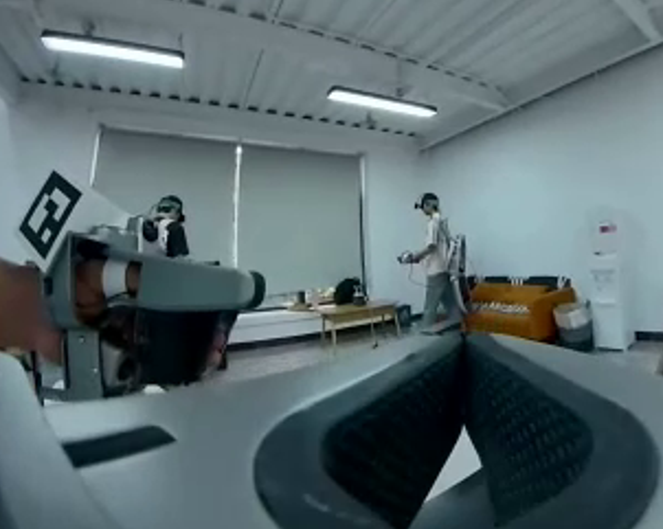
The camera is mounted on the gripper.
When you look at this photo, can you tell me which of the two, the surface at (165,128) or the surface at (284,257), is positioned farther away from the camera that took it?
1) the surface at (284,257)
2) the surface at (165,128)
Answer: 1)
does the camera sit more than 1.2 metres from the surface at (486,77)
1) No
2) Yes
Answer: 2)
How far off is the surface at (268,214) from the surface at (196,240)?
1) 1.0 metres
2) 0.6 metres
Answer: 1)
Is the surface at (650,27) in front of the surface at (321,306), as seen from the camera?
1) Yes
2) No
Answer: 1)
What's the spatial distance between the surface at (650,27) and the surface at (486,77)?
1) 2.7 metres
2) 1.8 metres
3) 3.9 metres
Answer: 2)
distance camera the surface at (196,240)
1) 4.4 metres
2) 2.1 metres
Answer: 1)
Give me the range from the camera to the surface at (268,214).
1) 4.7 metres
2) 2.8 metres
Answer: 1)
